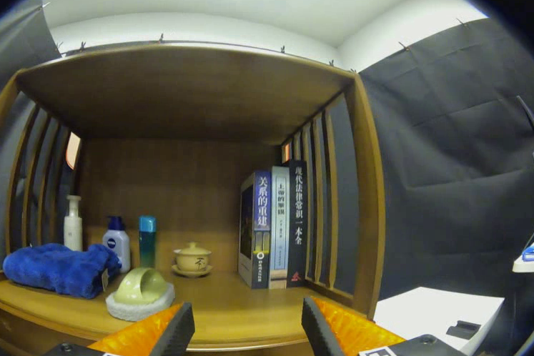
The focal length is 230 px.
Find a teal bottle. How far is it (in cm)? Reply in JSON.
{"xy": [147, 240], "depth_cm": 47.3}
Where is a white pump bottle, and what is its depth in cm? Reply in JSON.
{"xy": [73, 224], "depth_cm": 42.8}
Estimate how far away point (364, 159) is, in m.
0.28
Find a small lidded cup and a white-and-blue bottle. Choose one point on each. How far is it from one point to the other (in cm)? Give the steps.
Small lidded cup: pixel (192, 259), depth ≈ 48.0 cm
White-and-blue bottle: pixel (116, 240), depth ≈ 45.8 cm
Difference across the image ≈ 17.7 cm
Depth difference = 48.0 - 45.8 = 2.2 cm
Straight-line distance = sqrt(difference across the image^2 + depth difference^2) = sqrt(17.7^2 + 2.2^2) = 17.8 cm
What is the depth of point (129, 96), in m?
0.34
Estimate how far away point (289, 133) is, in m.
0.53
